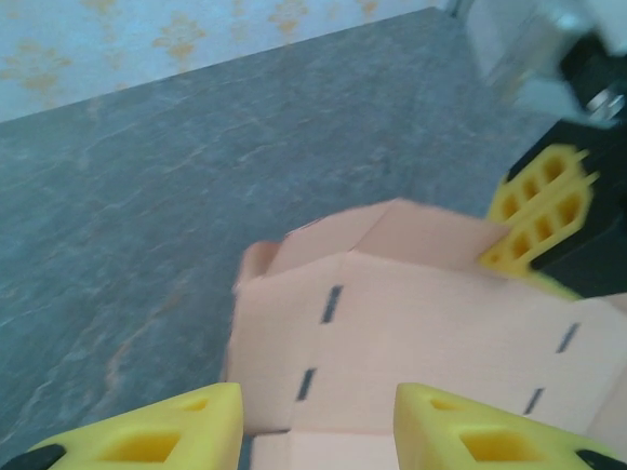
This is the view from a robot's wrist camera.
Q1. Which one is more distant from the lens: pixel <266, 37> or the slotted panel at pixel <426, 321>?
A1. pixel <266, 37>

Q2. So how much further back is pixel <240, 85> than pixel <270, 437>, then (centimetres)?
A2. 26.0 cm

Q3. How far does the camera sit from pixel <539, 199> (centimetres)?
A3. 16.2 cm

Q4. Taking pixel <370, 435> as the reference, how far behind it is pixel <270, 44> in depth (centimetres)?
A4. 30.2 cm

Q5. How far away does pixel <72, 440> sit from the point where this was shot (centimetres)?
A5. 6.5 cm

